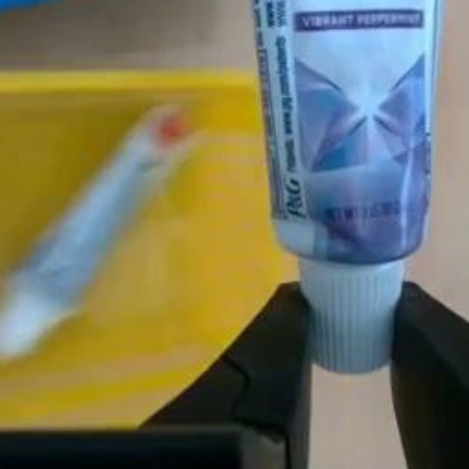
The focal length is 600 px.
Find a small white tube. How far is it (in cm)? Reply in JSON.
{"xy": [48, 284], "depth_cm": 19.9}
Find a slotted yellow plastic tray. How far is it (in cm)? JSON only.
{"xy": [32, 127], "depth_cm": 20.6}
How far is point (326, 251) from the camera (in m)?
0.096
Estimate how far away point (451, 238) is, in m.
0.283
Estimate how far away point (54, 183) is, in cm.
21.2
